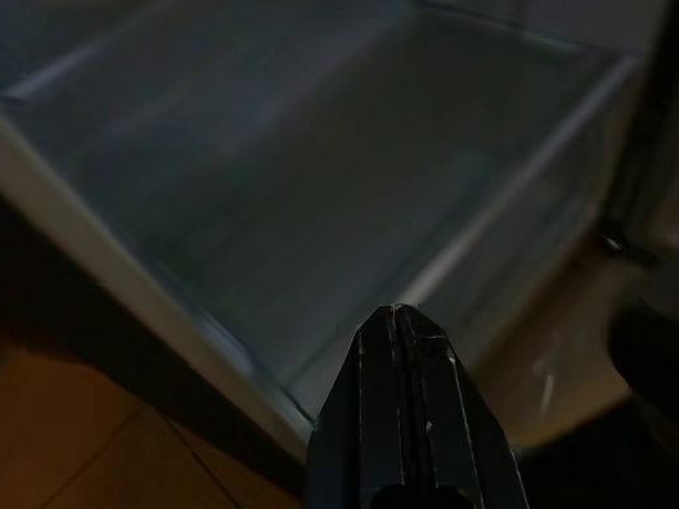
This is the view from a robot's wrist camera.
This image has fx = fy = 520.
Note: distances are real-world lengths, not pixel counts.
The distance of the spot at pixel (458,370) from the spot at pixel (651,157) is about 59.0 cm.
The Euclidean distance from the spot at pixel (430,216) to the spot at pixel (543,278) measures 24.4 cm.
Comparing the spot at pixel (329,400) with the spot at pixel (109,8), the nearer to the camera is the spot at pixel (329,400).
